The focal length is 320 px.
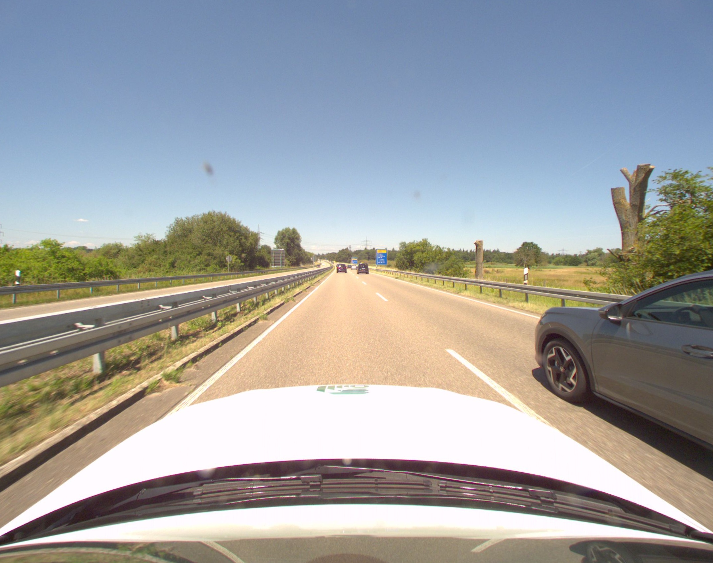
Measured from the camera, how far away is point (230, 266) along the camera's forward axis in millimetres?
46038

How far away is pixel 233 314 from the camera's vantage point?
9.35 meters

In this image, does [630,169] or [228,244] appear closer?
[630,169]

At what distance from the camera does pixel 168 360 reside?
466cm

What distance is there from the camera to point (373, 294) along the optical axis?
1663cm

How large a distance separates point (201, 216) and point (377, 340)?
55.5 metres

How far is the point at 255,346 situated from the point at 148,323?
1.84 meters

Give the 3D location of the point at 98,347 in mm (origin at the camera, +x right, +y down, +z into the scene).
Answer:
(-3203, 803, 3847)

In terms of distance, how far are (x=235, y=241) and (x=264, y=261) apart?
797 inches

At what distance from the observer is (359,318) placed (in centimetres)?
925

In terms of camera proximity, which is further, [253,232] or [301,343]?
[253,232]

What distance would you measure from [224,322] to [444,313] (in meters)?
6.44

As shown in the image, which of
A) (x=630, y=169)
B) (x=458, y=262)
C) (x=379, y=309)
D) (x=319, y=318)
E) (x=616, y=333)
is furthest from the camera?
(x=458, y=262)

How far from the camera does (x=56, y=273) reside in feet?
59.6

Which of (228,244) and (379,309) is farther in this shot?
(228,244)

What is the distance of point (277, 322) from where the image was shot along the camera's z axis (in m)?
8.67

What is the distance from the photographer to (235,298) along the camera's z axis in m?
9.09

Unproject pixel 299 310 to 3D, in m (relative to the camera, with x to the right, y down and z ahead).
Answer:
(-2.02, 0.97, 11.04)

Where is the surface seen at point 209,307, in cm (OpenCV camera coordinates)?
(-337, 59, 719)

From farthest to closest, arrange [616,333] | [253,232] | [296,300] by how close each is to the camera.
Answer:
[253,232]
[296,300]
[616,333]

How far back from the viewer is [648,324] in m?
2.82

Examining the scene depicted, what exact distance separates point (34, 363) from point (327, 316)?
707cm

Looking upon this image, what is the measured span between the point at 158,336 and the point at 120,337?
2.29 metres
